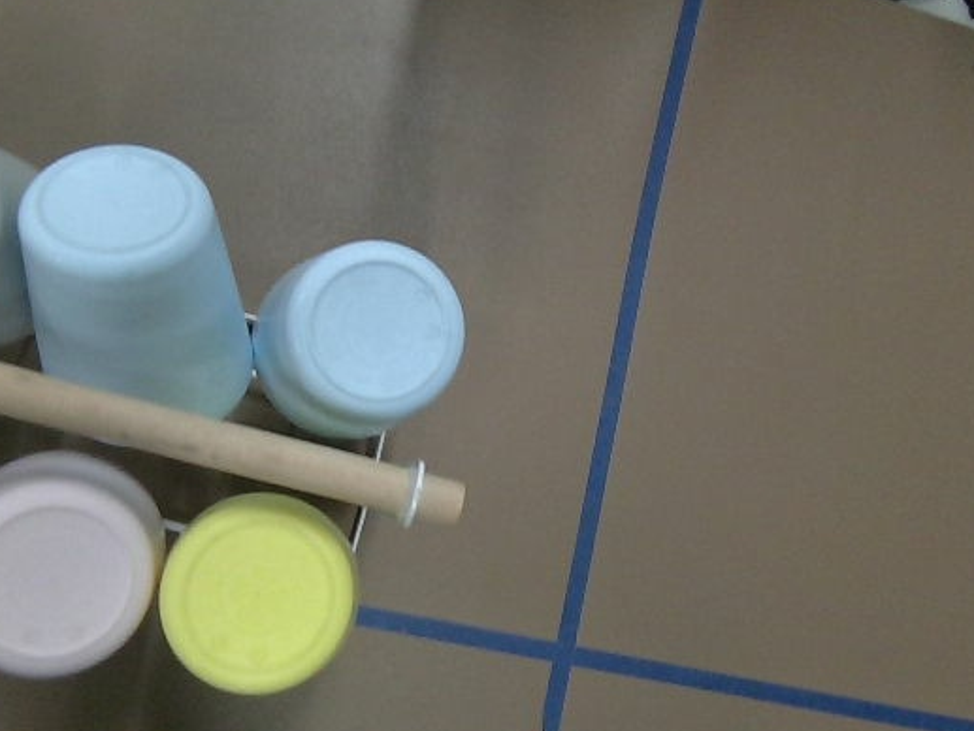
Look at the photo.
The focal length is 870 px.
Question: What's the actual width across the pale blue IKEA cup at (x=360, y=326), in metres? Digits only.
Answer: 0.077

